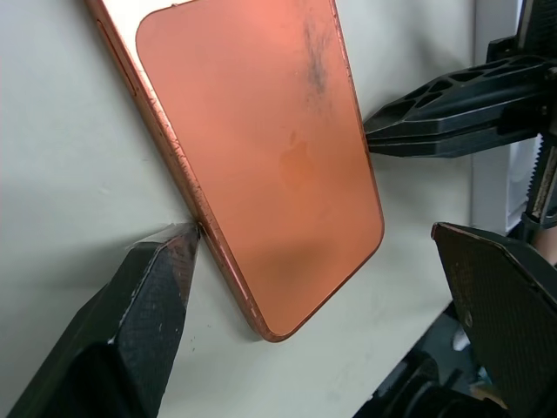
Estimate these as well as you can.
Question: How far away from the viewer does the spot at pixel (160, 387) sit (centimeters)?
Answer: The camera is 7.1 cm from the spot at pixel (160, 387).

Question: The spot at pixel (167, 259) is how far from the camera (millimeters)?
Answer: It's about 75 mm away.

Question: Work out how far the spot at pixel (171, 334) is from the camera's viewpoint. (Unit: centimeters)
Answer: It's about 7.7 cm away.

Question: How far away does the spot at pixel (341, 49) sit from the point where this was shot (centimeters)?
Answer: Estimated at 11.8 cm.

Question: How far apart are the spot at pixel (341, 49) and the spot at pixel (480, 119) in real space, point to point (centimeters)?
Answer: Roughly 5.9 cm in a straight line.

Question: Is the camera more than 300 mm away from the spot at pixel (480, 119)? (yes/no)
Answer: no

